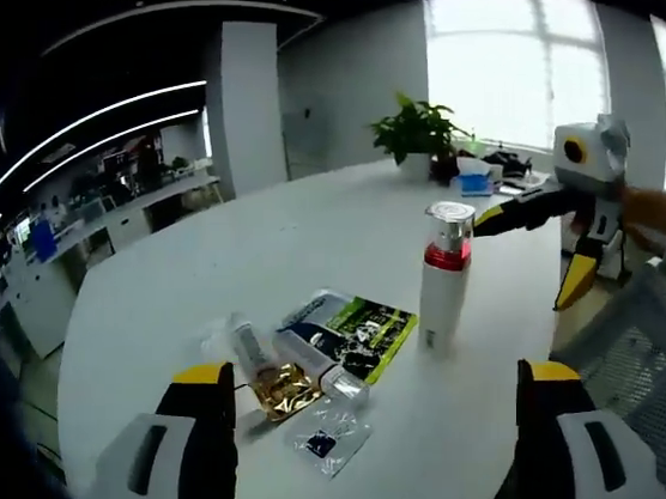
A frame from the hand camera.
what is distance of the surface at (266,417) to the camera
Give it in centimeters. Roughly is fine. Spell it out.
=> twenty centimetres
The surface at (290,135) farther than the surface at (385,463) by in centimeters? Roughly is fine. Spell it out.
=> three hundred twelve centimetres
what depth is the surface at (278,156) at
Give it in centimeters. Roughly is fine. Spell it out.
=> two hundred seventy-eight centimetres
